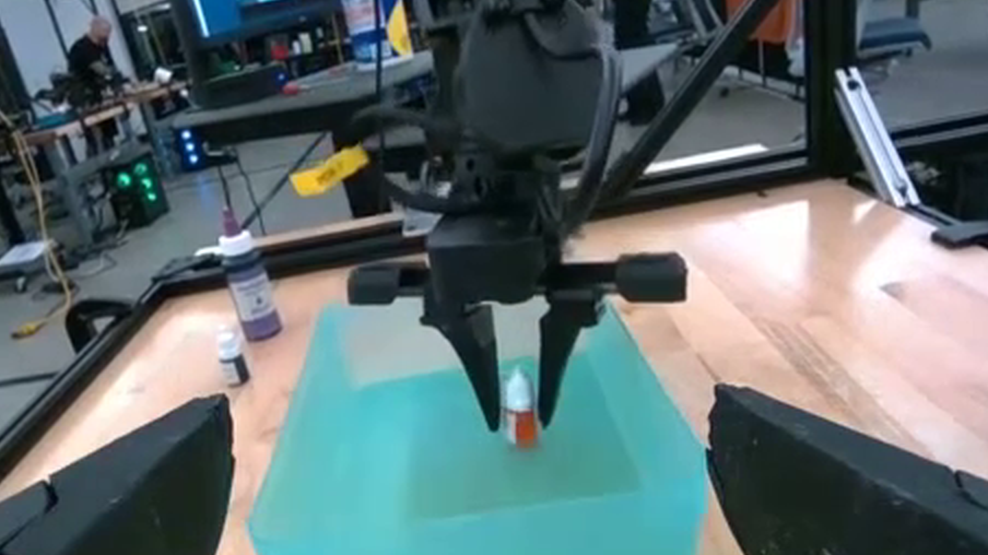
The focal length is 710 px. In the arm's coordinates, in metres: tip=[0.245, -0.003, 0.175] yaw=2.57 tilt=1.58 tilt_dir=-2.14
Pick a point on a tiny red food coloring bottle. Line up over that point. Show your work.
Tiny red food coloring bottle: at (521, 420)
Spot straight below the gripper: below the image
Error right in the image ≈ 0.027 m
Error up in the image ≈ 0.263 m
Image right, in the arm's axes = (cos(yaw), sin(yaw)) = (cos(2.57), sin(2.57)) = (-0.841, 0.541)
Image up, in the arm's axes = (-sin(yaw), cos(yaw)) = (-0.541, -0.841)
Move = error right × image right + error up × image up = 0.027 × (-0.841, 0.541) + 0.263 × (-0.541, -0.841) = (-0.165, -0.207) m
New position = tip + move = (0.245, -0.003) + (-0.165, -0.207) = (0.080, -0.210) m
Distance to move = √((-0.165)² + (-0.207)²) = 0.265 m
Lined up before the move (within 0.02 m)? 0.265 ≥ 0.02, so no
